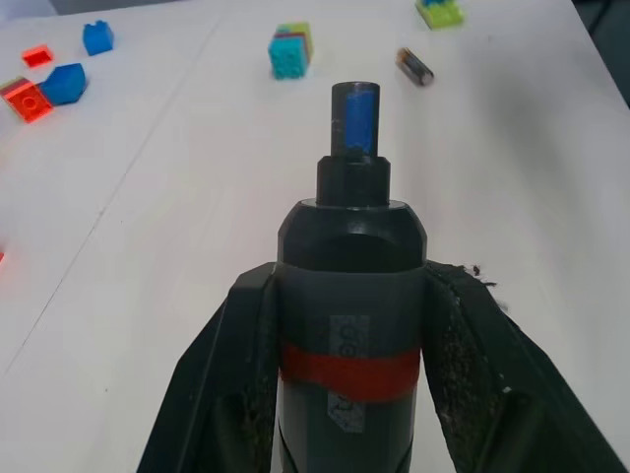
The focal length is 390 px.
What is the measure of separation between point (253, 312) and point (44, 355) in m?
0.22

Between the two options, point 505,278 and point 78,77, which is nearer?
point 505,278

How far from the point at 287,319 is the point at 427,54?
366 millimetres

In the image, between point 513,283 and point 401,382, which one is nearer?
point 401,382

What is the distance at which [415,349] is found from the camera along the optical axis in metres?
0.09

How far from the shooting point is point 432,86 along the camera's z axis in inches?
13.44

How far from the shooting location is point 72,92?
41.8cm

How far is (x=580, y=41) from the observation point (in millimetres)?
348

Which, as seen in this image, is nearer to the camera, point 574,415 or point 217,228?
point 574,415

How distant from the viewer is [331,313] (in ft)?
0.26

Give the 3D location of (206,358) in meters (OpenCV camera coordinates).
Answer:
(-0.019, 0.020, 0.066)

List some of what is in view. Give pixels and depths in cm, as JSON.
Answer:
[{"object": "electric screwdriver", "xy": [352, 296], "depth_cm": 7.6}, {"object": "stacked coloured block", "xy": [290, 50], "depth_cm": 35.7}, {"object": "small battery", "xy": [414, 67], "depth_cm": 34.3}]

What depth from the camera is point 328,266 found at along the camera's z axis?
0.252 feet

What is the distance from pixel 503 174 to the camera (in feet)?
0.87

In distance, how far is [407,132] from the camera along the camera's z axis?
0.31 metres

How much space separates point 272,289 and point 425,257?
1.32 inches

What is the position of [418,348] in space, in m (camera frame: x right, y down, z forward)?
(0.023, 0.024, 0.086)

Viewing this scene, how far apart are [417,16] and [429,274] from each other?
0.43 meters
